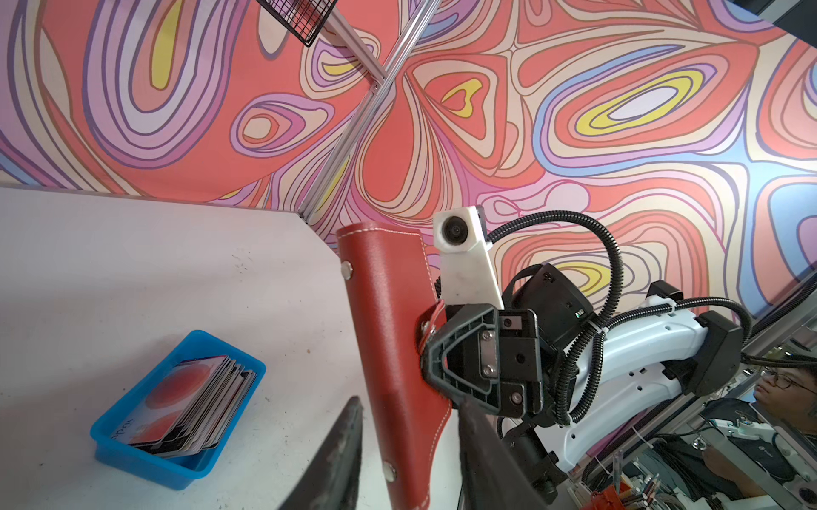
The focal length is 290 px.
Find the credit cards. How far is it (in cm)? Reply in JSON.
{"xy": [195, 398], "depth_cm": 27.7}
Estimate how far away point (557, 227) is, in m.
0.69
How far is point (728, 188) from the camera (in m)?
0.57
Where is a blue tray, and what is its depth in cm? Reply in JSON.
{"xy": [111, 437], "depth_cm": 24.2}
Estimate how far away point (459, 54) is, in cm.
75.2
